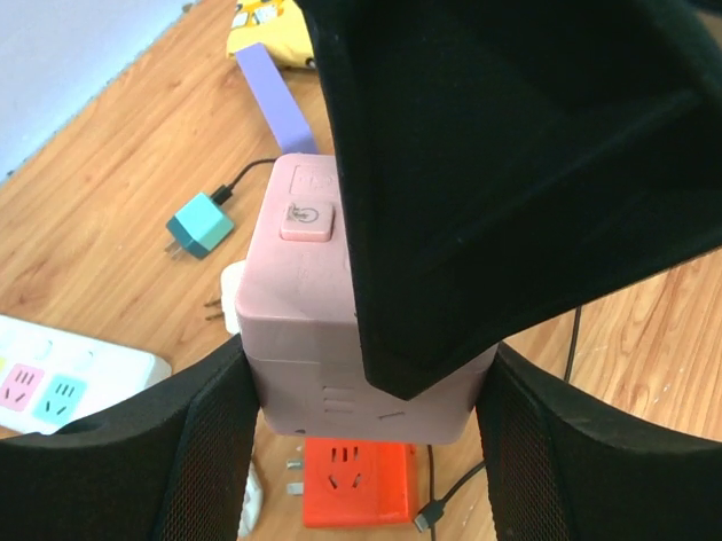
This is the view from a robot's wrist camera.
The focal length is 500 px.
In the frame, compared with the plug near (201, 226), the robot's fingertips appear lower.
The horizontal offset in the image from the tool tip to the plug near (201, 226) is 15 centimetres to the left.
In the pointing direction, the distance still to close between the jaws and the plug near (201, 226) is 22 centimetres.
